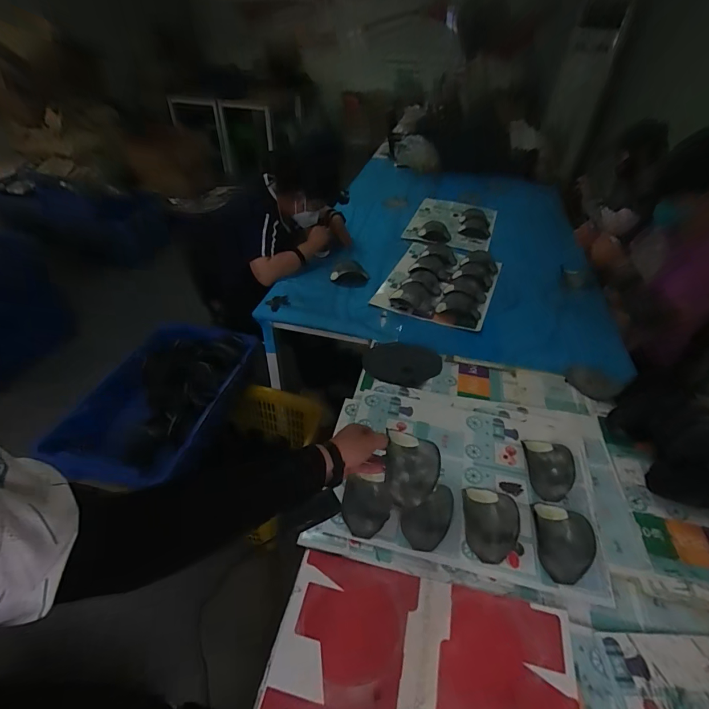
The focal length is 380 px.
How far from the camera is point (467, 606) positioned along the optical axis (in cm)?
66.9

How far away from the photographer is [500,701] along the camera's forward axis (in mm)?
577

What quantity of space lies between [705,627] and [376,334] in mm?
962

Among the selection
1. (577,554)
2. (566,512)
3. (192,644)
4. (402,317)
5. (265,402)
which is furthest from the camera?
(265,402)

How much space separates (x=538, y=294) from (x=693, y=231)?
53.8cm

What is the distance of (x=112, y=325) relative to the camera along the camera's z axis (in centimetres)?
162.3

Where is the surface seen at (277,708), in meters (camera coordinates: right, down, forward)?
(-0.113, 0.521, 0.563)

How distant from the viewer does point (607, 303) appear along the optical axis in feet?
5.345

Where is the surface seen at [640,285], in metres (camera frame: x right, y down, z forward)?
(1.119, -0.269, 1.497)

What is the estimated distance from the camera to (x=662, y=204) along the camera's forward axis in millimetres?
1464

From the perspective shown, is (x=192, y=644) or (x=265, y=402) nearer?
(x=192, y=644)

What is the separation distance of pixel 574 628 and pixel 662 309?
1323mm

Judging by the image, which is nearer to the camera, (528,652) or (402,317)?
(528,652)

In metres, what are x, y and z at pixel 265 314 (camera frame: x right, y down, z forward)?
(-0.308, -0.139, 1.320)

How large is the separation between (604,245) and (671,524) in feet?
3.566

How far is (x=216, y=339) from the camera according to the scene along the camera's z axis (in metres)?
1.510

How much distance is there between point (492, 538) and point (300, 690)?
422mm

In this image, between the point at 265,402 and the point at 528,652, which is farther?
the point at 265,402

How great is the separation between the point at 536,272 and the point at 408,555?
139.3 centimetres

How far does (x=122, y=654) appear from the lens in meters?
0.538

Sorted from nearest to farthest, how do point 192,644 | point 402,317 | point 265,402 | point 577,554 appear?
point 192,644 → point 577,554 → point 402,317 → point 265,402

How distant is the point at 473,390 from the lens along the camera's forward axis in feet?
3.543

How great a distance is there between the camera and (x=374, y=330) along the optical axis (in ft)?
4.118
